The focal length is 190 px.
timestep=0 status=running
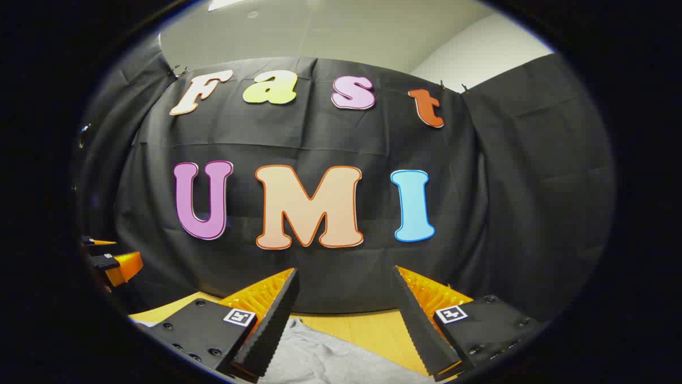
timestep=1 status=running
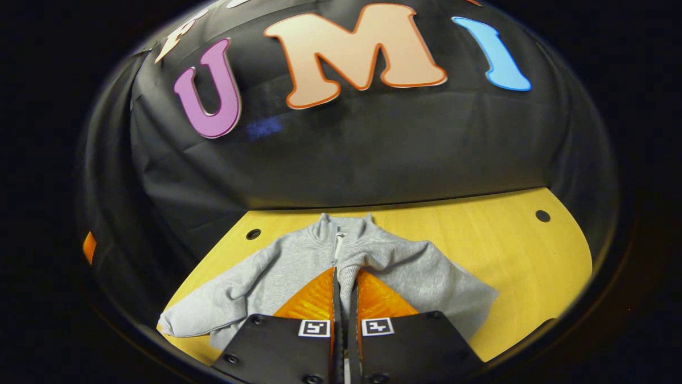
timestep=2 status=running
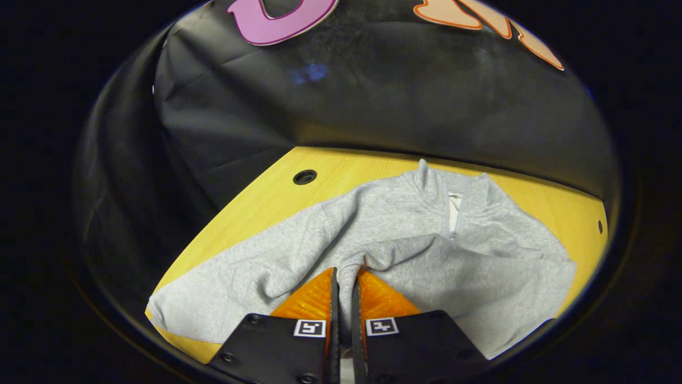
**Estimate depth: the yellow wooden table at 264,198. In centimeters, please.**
36

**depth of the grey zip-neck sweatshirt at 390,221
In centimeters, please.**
26

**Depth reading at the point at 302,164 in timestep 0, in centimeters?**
63

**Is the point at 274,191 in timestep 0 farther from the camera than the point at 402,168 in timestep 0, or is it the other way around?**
point at 402,168 in timestep 0

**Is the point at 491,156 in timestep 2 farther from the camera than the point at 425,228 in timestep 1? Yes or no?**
No

